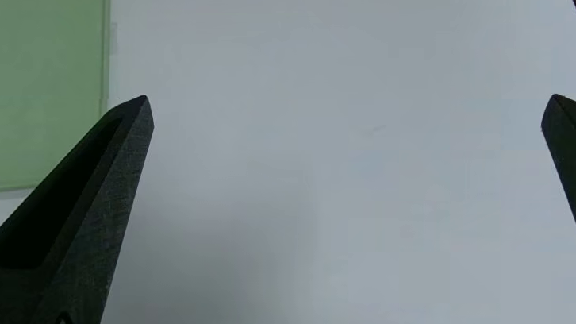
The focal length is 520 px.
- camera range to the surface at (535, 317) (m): 0.34
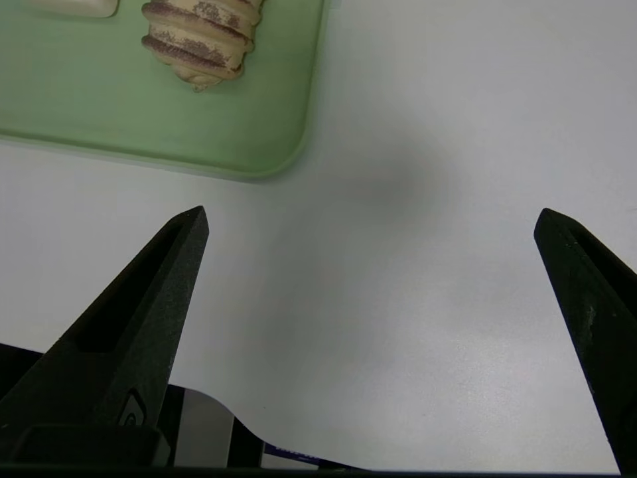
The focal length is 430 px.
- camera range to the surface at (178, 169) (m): 0.28
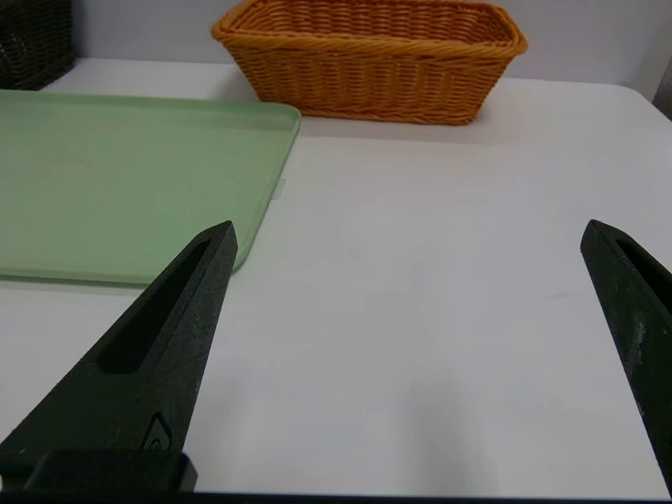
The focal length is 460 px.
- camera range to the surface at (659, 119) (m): 0.48
